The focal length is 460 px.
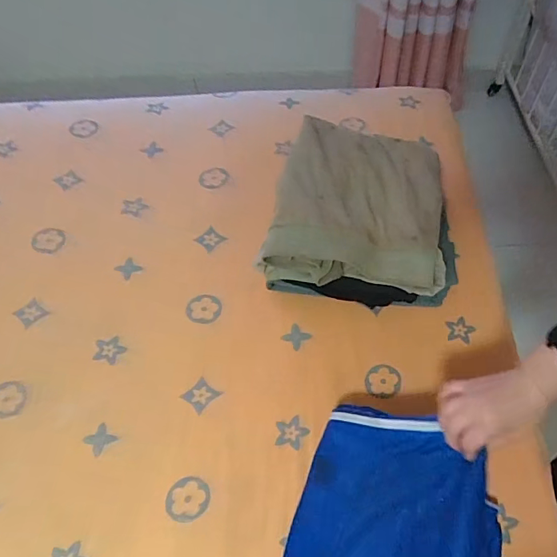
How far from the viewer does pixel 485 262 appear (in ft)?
4.42

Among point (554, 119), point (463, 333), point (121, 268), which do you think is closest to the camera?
point (463, 333)

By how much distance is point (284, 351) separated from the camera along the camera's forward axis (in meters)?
0.77

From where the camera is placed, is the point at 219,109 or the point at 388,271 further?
the point at 219,109

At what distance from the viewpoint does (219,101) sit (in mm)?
1062

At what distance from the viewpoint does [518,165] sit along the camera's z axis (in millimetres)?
1379

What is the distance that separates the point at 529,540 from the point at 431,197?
529 millimetres

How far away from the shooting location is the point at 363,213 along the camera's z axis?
28.23 inches

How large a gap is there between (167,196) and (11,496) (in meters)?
0.54

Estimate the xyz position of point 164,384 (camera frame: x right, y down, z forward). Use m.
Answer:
(-0.173, 0.165, 0.776)

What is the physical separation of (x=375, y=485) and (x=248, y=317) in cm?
34.7

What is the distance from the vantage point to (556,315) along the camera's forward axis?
1.30m

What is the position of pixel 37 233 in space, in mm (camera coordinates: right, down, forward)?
(-437, -88, 936)

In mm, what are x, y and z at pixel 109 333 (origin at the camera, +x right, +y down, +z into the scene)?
(-273, 90, 830)

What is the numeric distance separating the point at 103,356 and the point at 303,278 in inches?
14.05

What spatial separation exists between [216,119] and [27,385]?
616 mm

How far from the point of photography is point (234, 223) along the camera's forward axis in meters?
0.91

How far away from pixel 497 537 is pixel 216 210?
0.72 meters

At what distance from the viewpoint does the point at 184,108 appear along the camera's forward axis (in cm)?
107.6

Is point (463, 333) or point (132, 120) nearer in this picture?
point (463, 333)

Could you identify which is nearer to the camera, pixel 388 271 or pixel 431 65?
pixel 388 271

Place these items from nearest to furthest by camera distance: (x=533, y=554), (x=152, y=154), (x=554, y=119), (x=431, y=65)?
(x=533, y=554), (x=152, y=154), (x=554, y=119), (x=431, y=65)

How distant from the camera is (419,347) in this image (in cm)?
74.6
